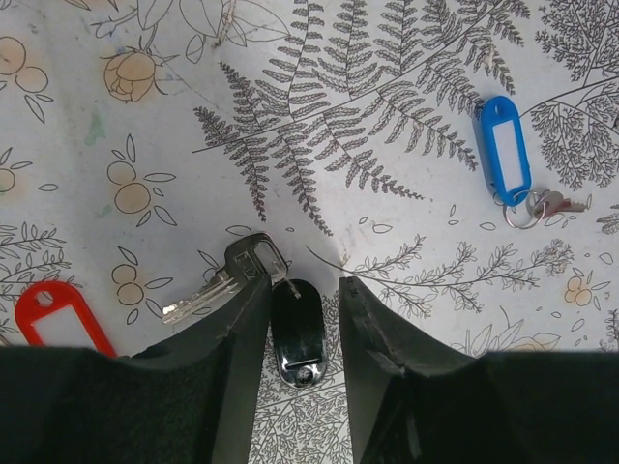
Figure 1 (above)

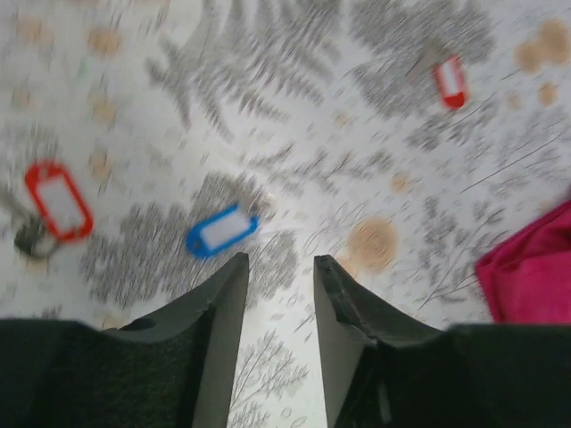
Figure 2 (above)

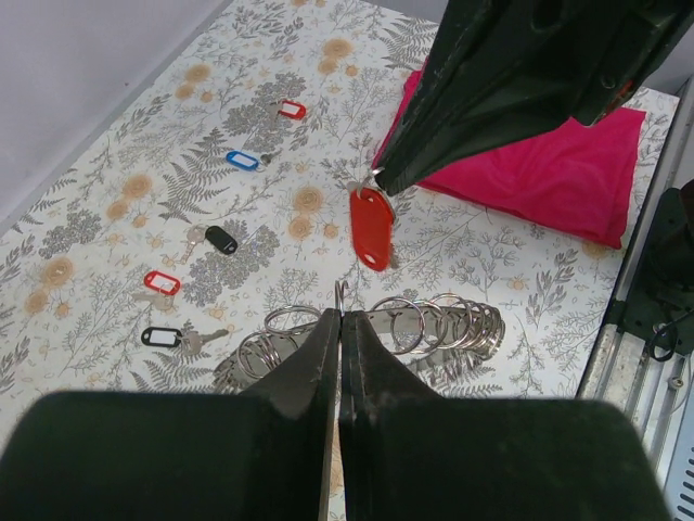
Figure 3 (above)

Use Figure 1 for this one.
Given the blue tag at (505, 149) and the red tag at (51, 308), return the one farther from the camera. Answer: the blue tag
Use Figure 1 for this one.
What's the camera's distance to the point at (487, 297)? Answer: 17.5 centimeters
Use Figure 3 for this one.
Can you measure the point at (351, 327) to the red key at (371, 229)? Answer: 7.2 centimeters
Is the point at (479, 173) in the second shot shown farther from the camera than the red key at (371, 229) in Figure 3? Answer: yes
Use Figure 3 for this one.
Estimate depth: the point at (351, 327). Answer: 12.1 centimeters
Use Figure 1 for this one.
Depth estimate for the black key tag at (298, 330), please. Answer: 15.4 centimeters
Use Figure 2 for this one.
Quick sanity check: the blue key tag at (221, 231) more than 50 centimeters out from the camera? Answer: no
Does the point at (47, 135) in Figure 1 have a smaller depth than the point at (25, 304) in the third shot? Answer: yes
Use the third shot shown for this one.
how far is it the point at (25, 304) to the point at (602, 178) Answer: 71.9 centimeters
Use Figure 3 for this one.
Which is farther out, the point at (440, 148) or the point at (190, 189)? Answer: the point at (190, 189)
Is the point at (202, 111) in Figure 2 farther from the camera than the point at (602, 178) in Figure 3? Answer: no
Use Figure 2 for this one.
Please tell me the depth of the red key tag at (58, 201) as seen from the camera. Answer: 19.6 centimeters
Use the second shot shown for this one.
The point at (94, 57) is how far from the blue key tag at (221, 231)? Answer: 13.1 centimeters
